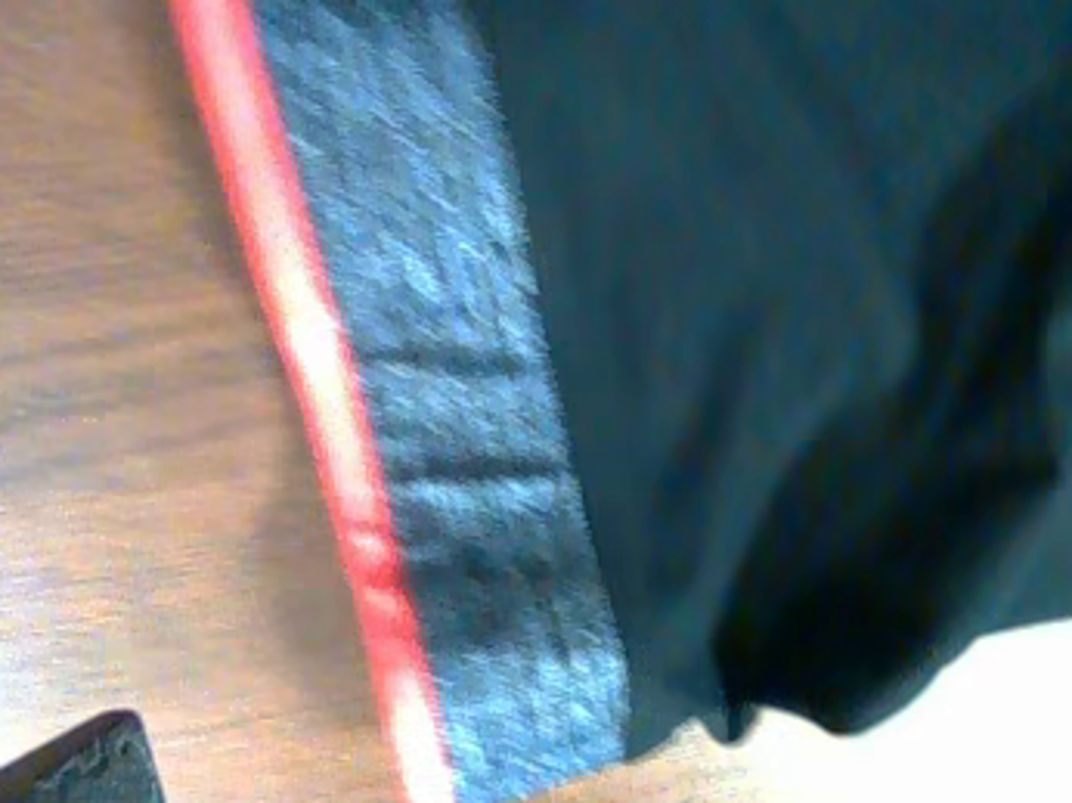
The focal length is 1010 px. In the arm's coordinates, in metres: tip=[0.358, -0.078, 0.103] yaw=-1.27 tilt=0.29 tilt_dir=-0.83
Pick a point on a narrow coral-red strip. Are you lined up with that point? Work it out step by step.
Narrow coral-red strip: at (295, 311)
Going straight down, the gripper lands at: (497, 393)
Gap right in the picture ~ -0.035 m
Gap up in the picture ~ 0.020 m
Picture right, in the arm's axes = (cos(yaw), sin(yaw)) = (cos(-1.27), sin(-1.27)) = (0.296, -0.955)
Picture up, in the arm's axes = (-sin(yaw), cos(yaw)) = (0.955, 0.296)
Move = gap right * picture right + gap up * picture up = -0.035 * (0.296, -0.955) + 0.020 * (0.955, 0.296) = (0.009, 0.039) m
New position = tip + move = (0.358, -0.078) + (0.009, 0.039) = (0.367, -0.039) m
Length of the move = sqrt(0.009**2 + 0.039**2) = 0.040 m
Lined up (within 0.02 m)? 0.040 >= 0.02, so no
